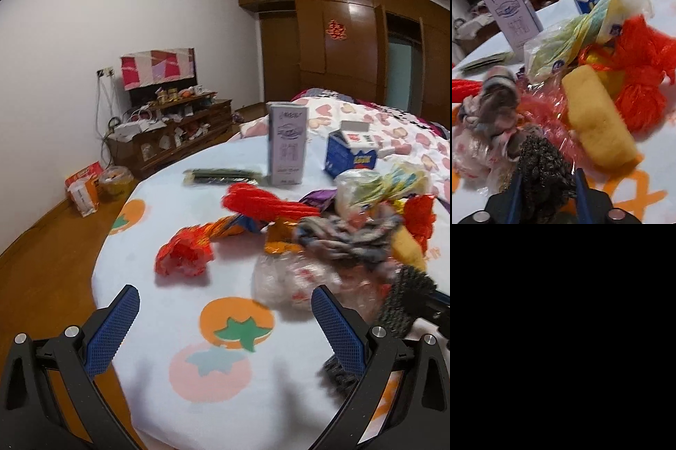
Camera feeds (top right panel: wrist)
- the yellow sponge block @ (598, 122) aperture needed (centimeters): 3.4
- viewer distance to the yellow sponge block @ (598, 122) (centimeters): 13.9
